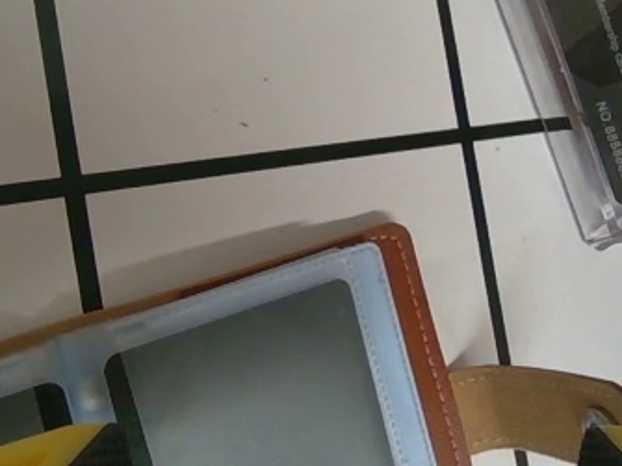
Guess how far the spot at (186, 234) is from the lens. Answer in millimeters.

159 mm

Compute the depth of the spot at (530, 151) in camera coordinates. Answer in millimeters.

201 mm

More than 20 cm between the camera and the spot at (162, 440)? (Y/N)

N

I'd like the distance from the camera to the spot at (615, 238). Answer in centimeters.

21 cm

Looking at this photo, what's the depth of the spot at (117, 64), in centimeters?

15 cm

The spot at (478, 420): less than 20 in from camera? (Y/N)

Y

